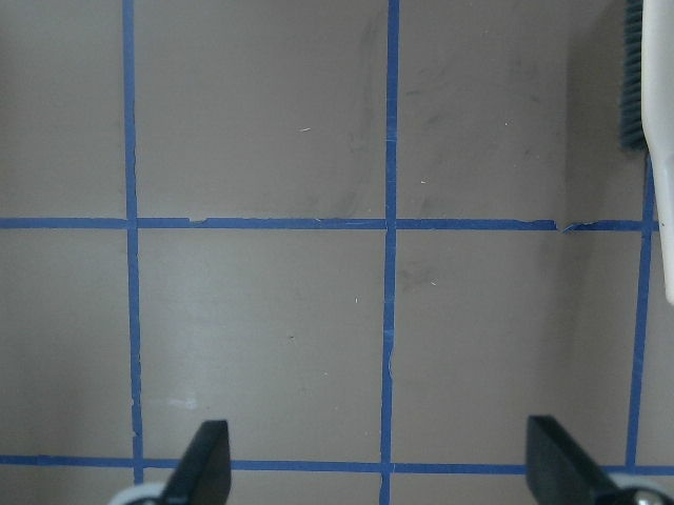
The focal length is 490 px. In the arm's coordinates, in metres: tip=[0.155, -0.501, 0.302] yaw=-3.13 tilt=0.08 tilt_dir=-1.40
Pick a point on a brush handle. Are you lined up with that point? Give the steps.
Brush handle: at (654, 120)
Where the gripper would land: (359, 307)
Gap right in the image ≈ 0.240 m
Gap up in the image ≈ 0.153 m
Image right, in the arm's axes = (cos(yaw), sin(yaw)) = (cos(-3.13), sin(-3.13)) = (-1.000, -0.012)
Image up, in the arm's axes = (-sin(yaw), cos(yaw)) = (0.012, -1.000)
Move = gap right · image right + gap up · image up = 0.240 · (-1.000, -0.012) + 0.153 · (0.012, -1.000) = (-0.238, -0.156) m
Goal = tip + move = (0.155, -0.501) + (-0.238, -0.156) = (-0.083, -0.657) m
Length of the move = √((-0.238)² + (-0.156)²) = 0.285 m
Lined up (within 0.02 m)? 0.285 ≥ 0.02, so no
